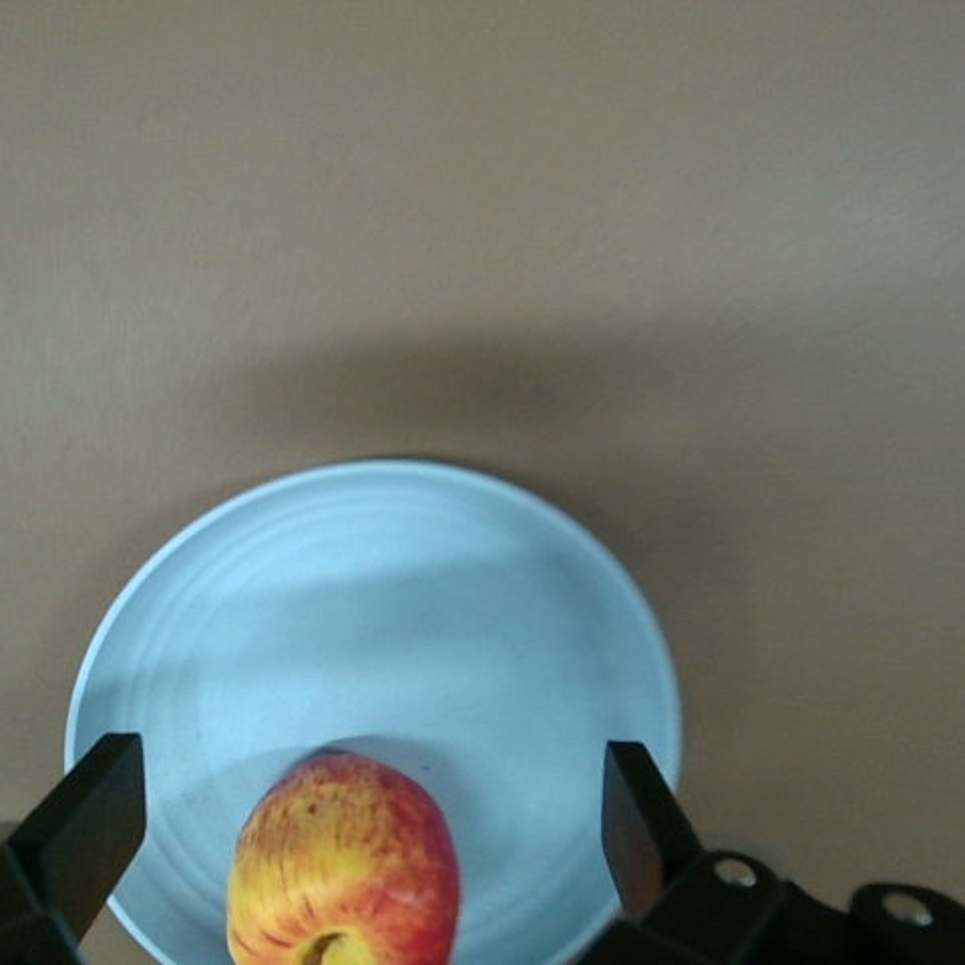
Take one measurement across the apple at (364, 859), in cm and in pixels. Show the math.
Physical size ~ 6.7 cm
Endpoints: (234, 859), (455, 859)
Size in pixels = 455 - 234 = 221 px
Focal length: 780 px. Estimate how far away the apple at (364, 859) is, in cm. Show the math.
Depth = focal length * physical size / size in pixels = 780 * 6.7 / 221 = 23.6 cm
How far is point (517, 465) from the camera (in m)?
0.27
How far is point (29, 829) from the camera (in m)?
0.12
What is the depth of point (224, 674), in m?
0.27
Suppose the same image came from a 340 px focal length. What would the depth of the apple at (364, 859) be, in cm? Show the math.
Depth = focal length * physical size / size in pixels = 340 * 6.7 / 221 = 10.3 cm
